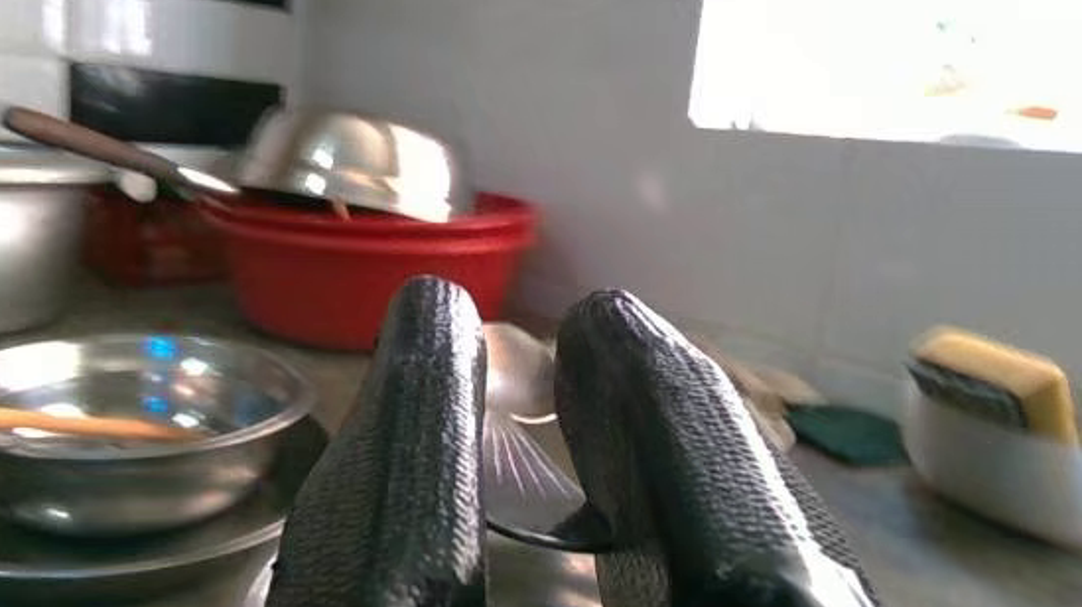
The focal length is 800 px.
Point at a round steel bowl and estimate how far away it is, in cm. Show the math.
Location: (318, 154)
Opposite edges: (251, 141), (465, 181)
Span in the image = √((465 - 251)² + (181 - 141)²) = 218 px
Physical span ≈ 17.2 cm
Depth = focal length · physical span / span in the image = 800 · 17.2 / 218 = 63.1 cm
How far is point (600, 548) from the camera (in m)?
0.076
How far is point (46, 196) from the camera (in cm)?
54.7
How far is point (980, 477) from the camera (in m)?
0.388
